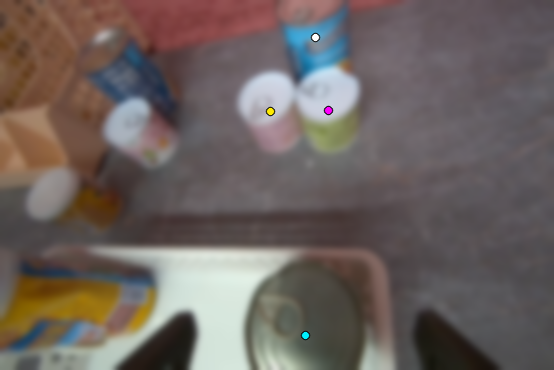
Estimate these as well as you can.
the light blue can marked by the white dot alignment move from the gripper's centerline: Right: 1.4 cm; up: 11.2 cm
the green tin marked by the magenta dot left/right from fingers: Right: 2.9 cm
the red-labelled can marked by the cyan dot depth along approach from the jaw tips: 3.0 cm
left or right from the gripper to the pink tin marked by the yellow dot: Left
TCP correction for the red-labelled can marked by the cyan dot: Right: 0.2 cm; down: 5.0 cm
